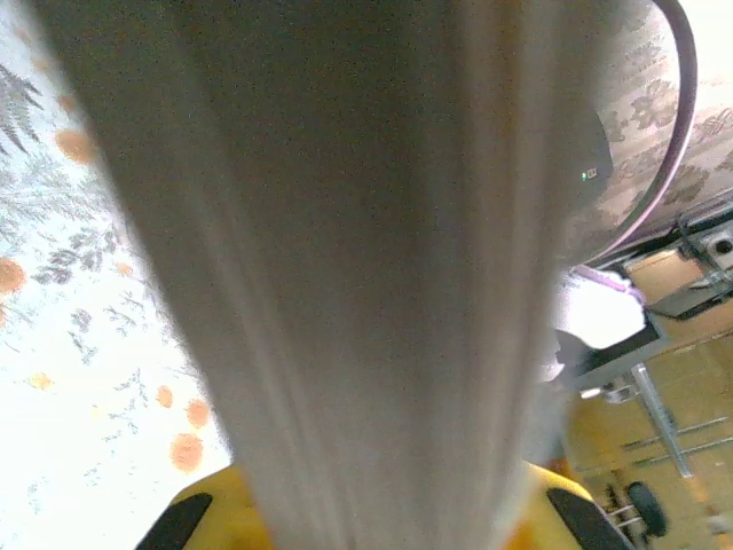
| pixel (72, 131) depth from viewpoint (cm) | 46.4 |
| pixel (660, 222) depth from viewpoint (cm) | 74.4 |
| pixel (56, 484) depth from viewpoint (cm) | 31.3 |
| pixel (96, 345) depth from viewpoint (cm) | 38.4 |
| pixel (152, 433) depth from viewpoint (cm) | 39.1 |
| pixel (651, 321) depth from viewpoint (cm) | 41.6 |
